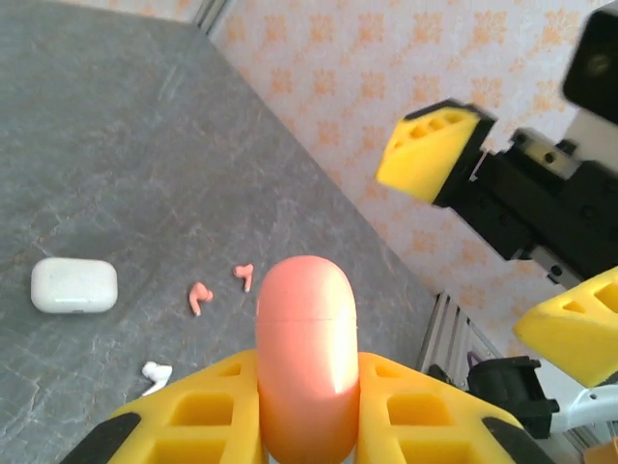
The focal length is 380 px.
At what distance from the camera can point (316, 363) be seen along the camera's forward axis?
0.223 ft

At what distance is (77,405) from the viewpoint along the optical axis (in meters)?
0.264

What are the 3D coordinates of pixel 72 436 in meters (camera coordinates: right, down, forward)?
(-0.155, 0.137, 0.253)

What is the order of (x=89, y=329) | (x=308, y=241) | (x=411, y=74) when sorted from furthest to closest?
(x=411, y=74) > (x=308, y=241) > (x=89, y=329)

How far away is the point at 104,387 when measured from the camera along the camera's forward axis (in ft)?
0.922

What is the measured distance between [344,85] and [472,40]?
22.2cm

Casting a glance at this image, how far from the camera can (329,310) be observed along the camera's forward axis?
0.234 ft

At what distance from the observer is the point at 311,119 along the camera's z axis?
0.752 m

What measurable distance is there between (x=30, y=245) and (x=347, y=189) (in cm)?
56.7

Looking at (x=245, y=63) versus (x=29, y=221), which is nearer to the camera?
(x=29, y=221)

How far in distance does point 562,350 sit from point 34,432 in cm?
29.8

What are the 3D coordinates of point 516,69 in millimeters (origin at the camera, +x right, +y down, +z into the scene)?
(327, -253, 581)

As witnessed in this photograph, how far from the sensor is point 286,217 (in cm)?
55.5

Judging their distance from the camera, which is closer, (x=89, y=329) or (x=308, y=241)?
(x=89, y=329)

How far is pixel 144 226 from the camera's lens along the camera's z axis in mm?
387

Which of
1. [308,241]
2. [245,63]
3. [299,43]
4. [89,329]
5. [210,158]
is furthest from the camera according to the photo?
[245,63]

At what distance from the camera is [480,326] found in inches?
29.39

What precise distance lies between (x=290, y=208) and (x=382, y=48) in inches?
13.03

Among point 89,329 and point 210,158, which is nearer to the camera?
point 89,329

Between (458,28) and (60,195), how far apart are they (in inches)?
23.73

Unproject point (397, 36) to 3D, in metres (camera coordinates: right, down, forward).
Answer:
(0.157, -0.331, 0.636)

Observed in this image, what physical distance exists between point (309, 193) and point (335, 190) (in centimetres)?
8.4

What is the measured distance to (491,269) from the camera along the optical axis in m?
0.699
